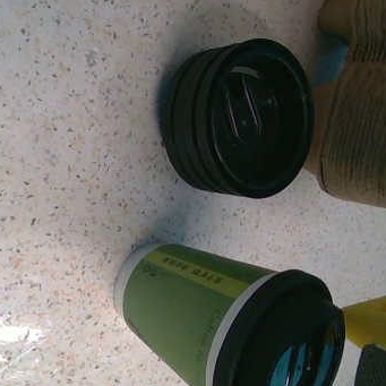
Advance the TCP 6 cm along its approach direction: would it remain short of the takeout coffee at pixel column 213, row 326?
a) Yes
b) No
a
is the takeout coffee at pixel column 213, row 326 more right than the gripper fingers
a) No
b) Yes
b
